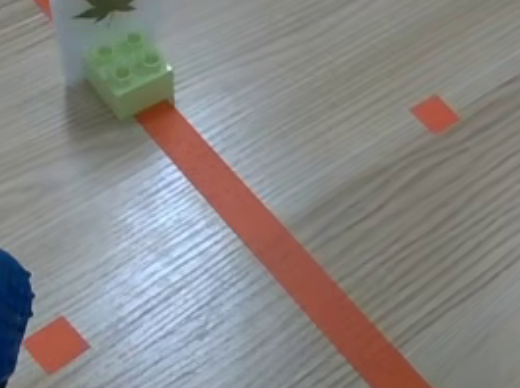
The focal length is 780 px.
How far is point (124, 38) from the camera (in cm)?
37.3
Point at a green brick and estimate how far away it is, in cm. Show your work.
Pixel: (126, 71)
Edge pixels: (95, 89), (164, 59)
Span in the image = √((164 - 95)² + (89 - 59)²) = 75 px
Physical span ≈ 3.6 cm
Distance = focal length · physical span / span in the image = 780 · 3.6 / 75 = 37.4 cm
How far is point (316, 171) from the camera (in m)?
0.37
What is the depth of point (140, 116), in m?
0.38
